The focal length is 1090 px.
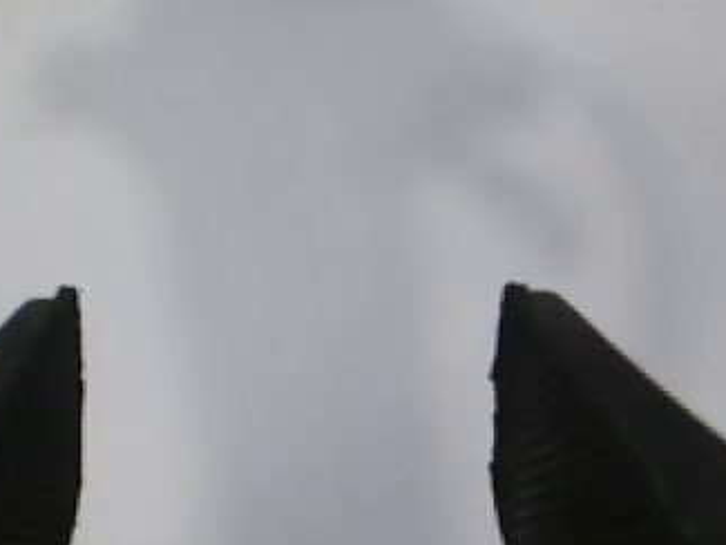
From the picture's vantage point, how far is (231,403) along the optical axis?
0.345 m

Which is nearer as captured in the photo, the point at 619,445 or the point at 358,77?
the point at 619,445

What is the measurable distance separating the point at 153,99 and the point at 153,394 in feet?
0.330

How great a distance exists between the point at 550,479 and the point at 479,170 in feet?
0.895

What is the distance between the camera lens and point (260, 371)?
0.348 meters

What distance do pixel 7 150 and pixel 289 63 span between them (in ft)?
0.331

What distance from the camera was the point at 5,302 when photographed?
0.349 meters

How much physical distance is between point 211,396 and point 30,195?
0.091 m

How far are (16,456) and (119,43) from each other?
302mm

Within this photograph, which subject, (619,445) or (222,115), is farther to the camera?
(222,115)

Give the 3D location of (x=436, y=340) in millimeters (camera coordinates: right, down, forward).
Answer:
(23, 21, 354)

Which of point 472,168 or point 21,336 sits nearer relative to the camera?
point 21,336

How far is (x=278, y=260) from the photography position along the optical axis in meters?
0.358

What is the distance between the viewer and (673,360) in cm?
35.7

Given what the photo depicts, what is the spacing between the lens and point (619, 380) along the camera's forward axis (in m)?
0.100

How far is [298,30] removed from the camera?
0.381m

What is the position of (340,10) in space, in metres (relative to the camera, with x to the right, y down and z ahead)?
(-0.008, -0.094, 0.384)

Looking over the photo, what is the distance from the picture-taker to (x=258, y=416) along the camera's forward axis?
344 mm

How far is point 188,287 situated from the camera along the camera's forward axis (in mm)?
354

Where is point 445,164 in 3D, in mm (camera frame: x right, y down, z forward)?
(28, -37, 370)

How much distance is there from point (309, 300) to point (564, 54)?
126mm
